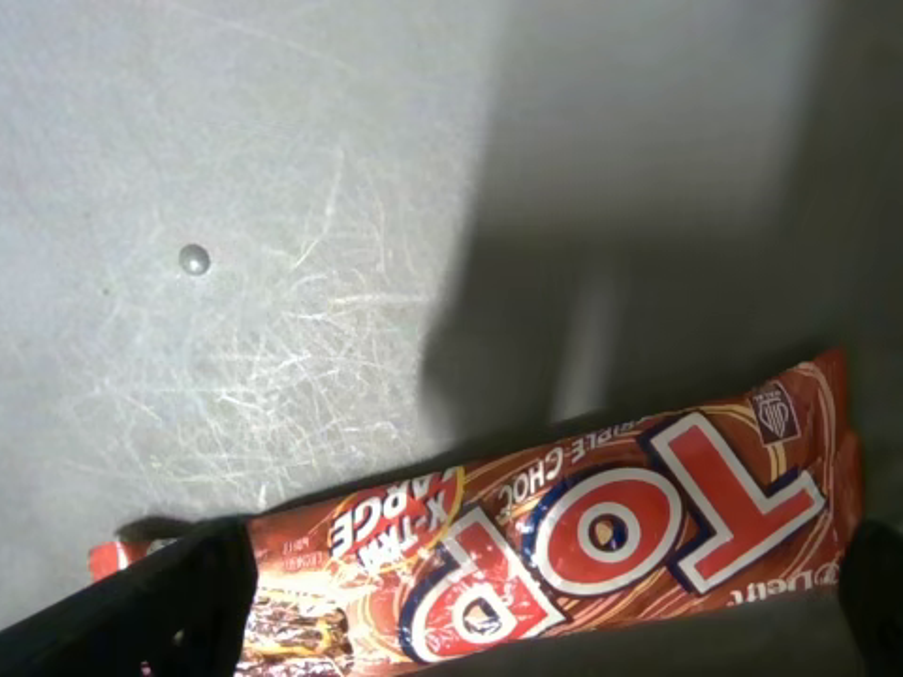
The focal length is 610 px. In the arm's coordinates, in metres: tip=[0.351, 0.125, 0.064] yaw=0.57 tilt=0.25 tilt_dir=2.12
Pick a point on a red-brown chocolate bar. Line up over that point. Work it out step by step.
Red-brown chocolate bar: at (384, 589)
Where the gripper would land: (536, 468)
Error right in the picture ≈ -0.033 m
Error up in the picture ≈ -0.028 m
Picture right, in the arm's axes = (cos(yaw), sin(yaw)) = (cos(0.57), sin(0.57)) = (0.842, 0.540)
Picture up, in the arm's axes = (-sin(yaw), cos(yaw)) = (-0.540, 0.842)
Move = error right × picture right + error up × picture up = -0.033 × (0.842, 0.540) + (-0.028) × (-0.540, 0.842) = (-0.013, -0.041) m
Goal = tip + move = (0.351, 0.125) + (-0.013, -0.041) = (0.338, 0.084) m
Length of the move = √((-0.013)² + (-0.041)²) = 0.043 m
Lined up to begin with (within 0.02 m)? 0.043 ≥ 0.02, so no
